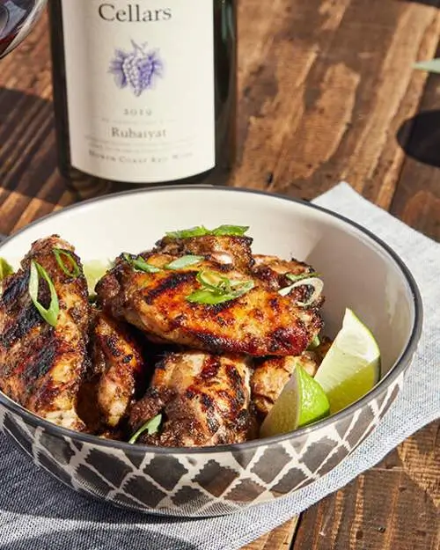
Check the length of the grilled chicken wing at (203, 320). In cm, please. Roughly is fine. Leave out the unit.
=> 8
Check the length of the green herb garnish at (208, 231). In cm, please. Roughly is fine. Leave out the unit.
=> 3
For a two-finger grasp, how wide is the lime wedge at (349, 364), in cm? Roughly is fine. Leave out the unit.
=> 2
